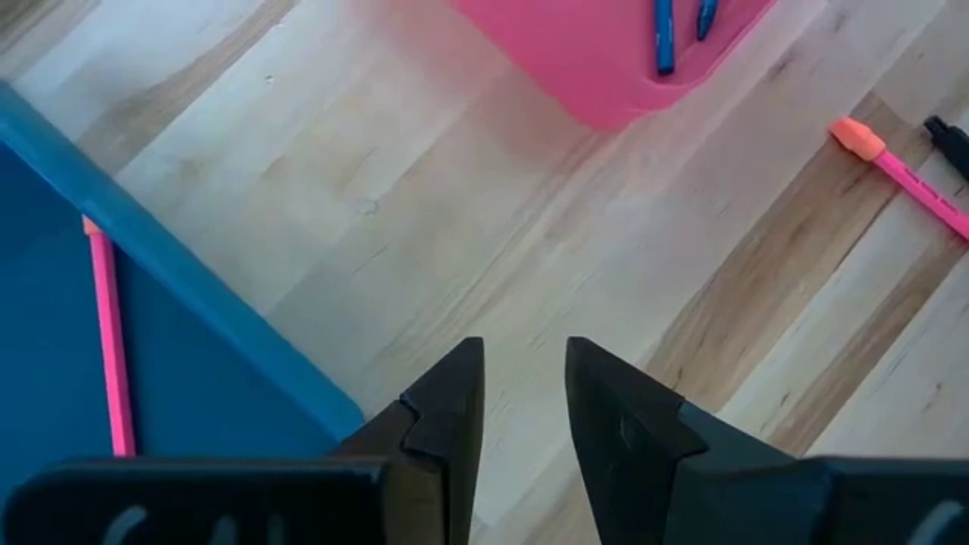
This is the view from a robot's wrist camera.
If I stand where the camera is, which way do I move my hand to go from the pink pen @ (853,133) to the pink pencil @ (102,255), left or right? Left
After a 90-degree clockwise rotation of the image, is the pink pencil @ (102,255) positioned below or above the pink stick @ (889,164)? Above
